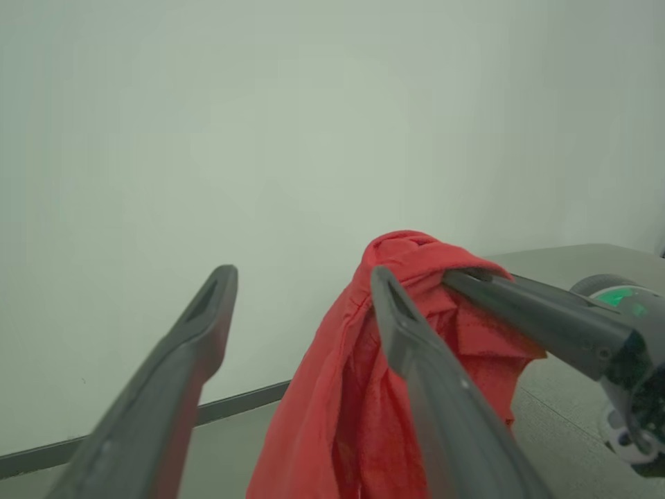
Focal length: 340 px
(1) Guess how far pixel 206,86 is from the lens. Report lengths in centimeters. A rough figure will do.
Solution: Around 46 centimeters.
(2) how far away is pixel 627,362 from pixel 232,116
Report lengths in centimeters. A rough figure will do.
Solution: roughly 50 centimeters
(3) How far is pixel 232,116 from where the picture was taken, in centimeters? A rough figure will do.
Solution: It's about 49 centimeters away.
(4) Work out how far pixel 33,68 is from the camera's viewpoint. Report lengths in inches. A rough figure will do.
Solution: 14 inches from the camera.
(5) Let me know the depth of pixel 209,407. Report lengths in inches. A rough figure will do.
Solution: That's 26 inches.
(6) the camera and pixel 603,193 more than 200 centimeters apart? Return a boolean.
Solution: false
